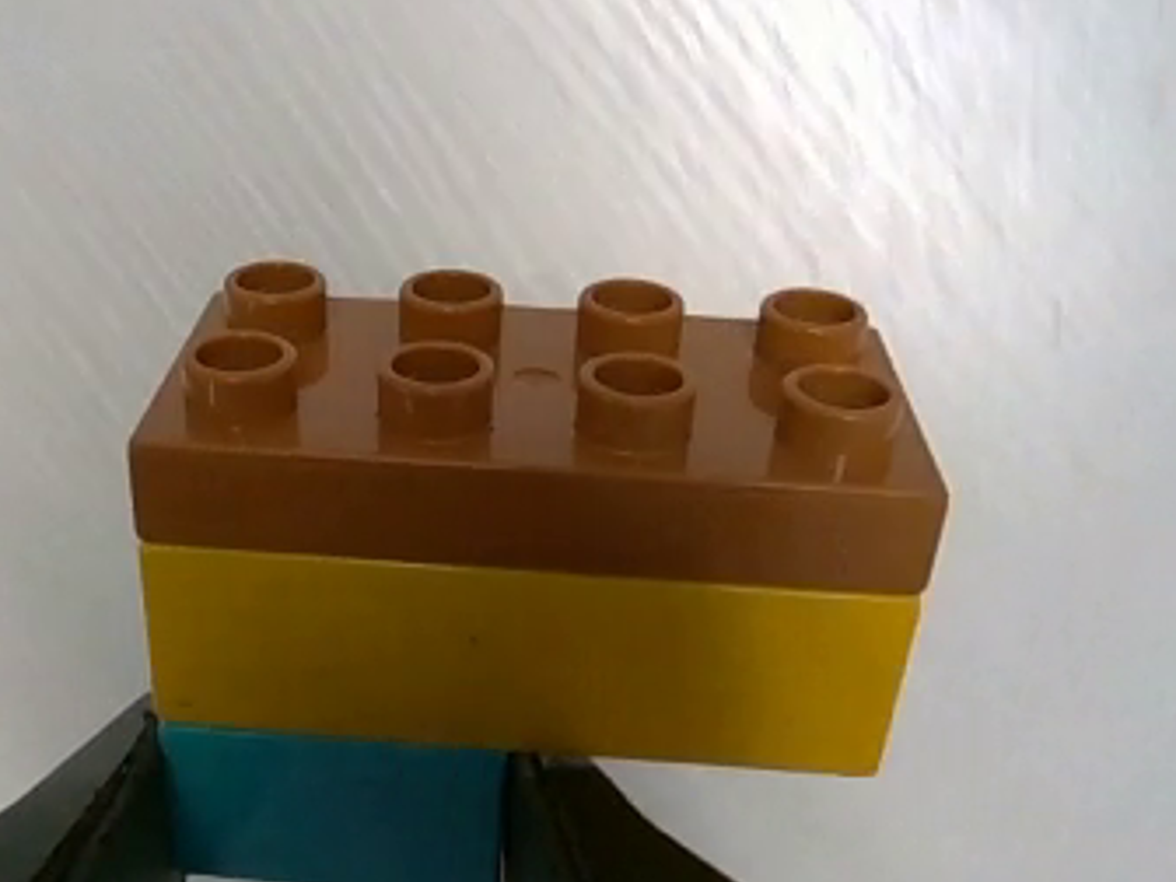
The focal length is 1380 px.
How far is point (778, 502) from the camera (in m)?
0.11
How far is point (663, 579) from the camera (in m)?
0.11
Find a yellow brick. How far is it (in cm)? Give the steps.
Location: (299, 642)
Opposite edges: (149, 635), (897, 686)
Apparent size = sqrt((897 - 149)^2 + (686 - 635)^2) = 750 px
Physical size ≈ 6.3 cm
Depth = focal length * physical size / apparent size = 1380 * 6.3 / 750 = 11.6 cm
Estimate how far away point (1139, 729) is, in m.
0.22
